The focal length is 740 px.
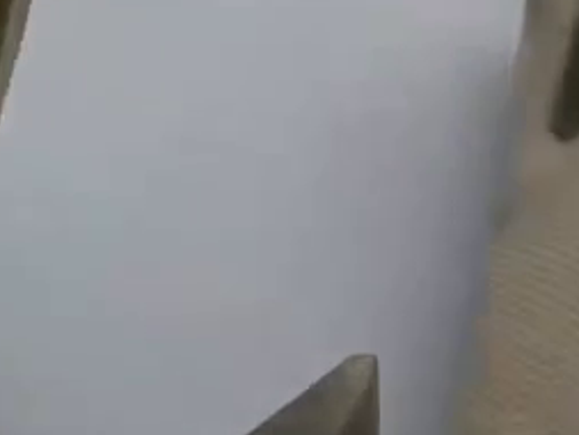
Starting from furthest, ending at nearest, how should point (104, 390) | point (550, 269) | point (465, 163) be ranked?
point (465, 163), point (104, 390), point (550, 269)

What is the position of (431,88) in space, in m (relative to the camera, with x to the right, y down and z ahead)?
(0.061, -0.055, 0.312)

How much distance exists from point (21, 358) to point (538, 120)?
0.170m

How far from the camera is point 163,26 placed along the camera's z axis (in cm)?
33.2

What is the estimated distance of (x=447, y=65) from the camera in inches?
12.69

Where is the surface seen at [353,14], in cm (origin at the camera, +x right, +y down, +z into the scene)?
(3.1, -9.2, 34.2)

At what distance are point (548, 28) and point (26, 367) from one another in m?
0.189

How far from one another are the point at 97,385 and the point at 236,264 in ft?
0.192

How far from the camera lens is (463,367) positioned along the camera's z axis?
0.754 feet

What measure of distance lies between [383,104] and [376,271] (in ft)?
0.275

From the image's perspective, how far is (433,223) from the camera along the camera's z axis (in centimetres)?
26.7

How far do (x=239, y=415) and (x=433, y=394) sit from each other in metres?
0.059

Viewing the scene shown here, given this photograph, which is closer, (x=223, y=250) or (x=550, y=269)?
(x=550, y=269)

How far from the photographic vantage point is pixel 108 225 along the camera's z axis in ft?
0.869

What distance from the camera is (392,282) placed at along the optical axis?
25.1cm

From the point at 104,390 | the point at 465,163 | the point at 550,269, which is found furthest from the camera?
the point at 465,163

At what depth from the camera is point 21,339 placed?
0.238 m

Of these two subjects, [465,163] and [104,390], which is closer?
[104,390]

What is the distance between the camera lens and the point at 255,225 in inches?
10.45

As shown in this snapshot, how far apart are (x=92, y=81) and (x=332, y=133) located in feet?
0.317

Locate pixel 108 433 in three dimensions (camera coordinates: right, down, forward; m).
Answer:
(-0.050, 0.062, 0.219)

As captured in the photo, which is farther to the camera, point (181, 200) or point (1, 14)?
point (1, 14)

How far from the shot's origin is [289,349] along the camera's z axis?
0.235m
